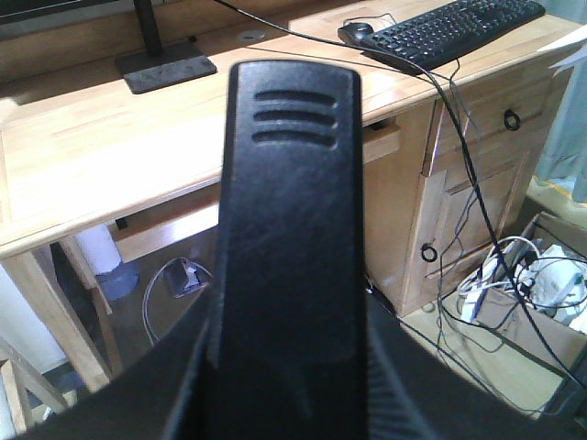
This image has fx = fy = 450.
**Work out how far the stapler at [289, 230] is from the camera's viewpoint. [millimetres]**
92

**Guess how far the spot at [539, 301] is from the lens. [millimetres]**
1158

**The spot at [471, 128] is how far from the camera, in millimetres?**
913

